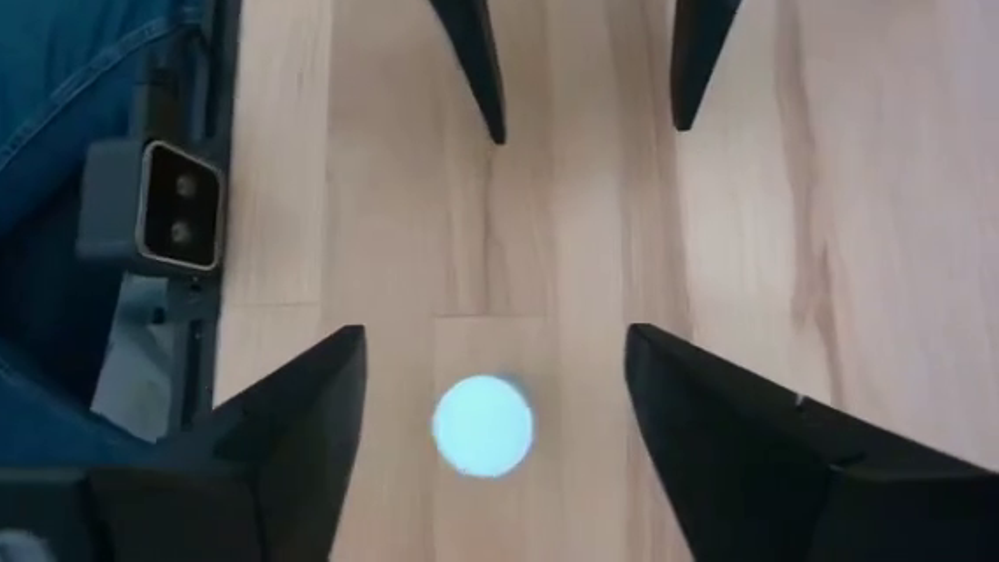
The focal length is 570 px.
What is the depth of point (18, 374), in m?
0.52
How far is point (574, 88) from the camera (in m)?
0.23
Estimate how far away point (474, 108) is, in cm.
23.1
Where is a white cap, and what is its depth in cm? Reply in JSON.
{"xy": [481, 415], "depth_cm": 15.1}
